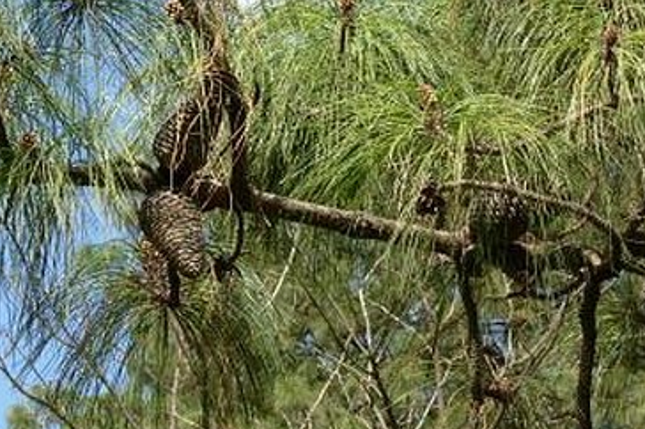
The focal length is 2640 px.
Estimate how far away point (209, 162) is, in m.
2.402
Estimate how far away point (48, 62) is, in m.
2.399
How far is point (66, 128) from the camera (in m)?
2.381
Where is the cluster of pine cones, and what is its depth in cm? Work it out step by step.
Position in the image: (172, 206)
Opposite edges: (158, 300), (208, 75)
Size in the image = √((208 - 158)² + (300 - 75)²) = 230 px
Real size ≈ 21.0 cm
Depth = focal length × real size / size in the image = 2640 × 21.0 / 230 = 241.0 cm
